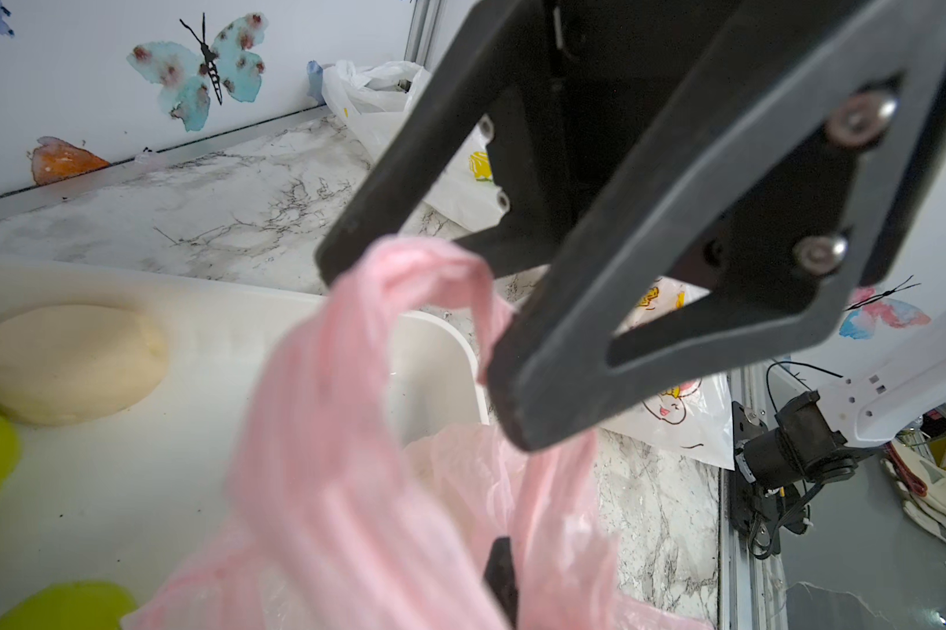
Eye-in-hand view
Quick one: lateral offset from the jaws to the white tray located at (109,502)?
[A] 0.252 m left
[B] 0.252 m right
Answer: A
Going 0.27 m along the direction the fingers point: short of the white tray still?
[A] No
[B] Yes
Answer: A
